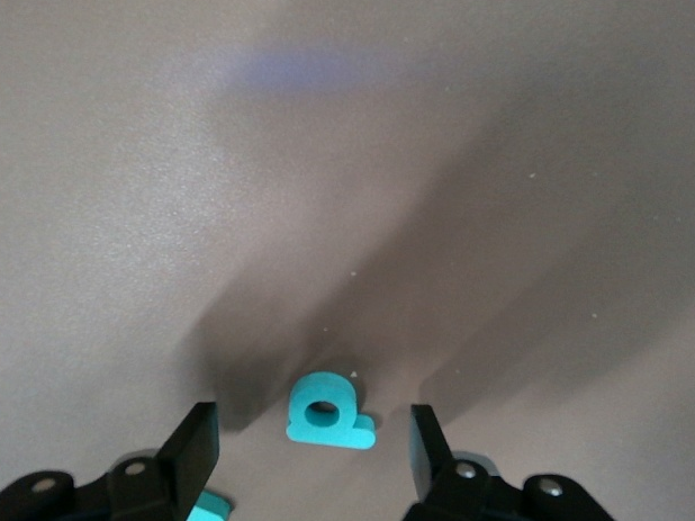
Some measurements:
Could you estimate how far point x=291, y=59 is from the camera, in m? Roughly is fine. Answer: 0.13 metres
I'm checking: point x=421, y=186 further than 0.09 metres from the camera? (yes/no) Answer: yes
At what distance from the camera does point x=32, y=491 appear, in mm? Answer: 99 millimetres
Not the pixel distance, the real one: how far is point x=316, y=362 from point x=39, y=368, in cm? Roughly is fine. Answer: 10 centimetres
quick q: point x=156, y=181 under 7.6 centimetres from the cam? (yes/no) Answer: no
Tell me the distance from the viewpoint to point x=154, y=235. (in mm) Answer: 141 millimetres
